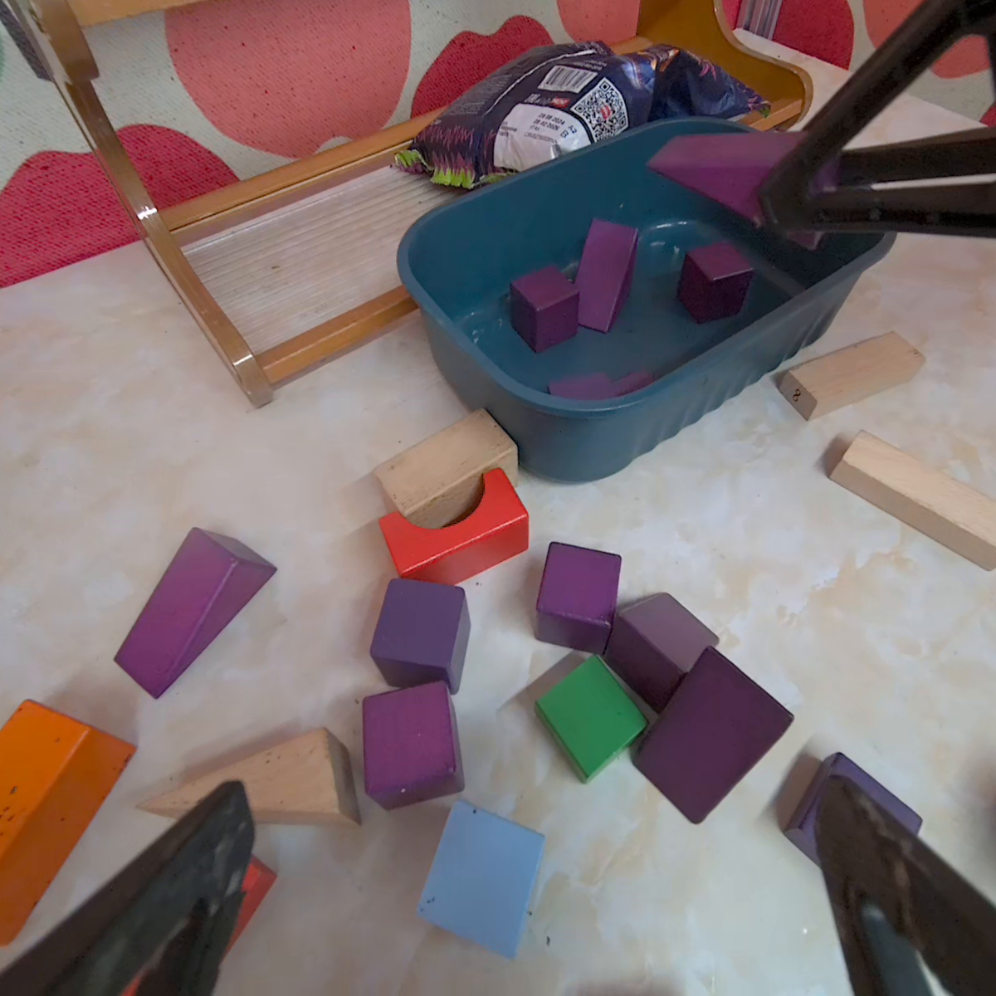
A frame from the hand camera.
Operator: With the purple brick near x=217, y=572 as the fixed target, is the light-blue block near x=489, y=852 moved down or up in the image?
Robot: Up.
Operator: From the camera's view, to reach the green block near x=594, y=720, which way must the purple brick near x=217, y=572 travel horizontally?
Robot: Right.
Operator: right or left: where does the light-blue block near x=489, y=852 have to go to get to the purple brick near x=217, y=572?
Robot: Left.
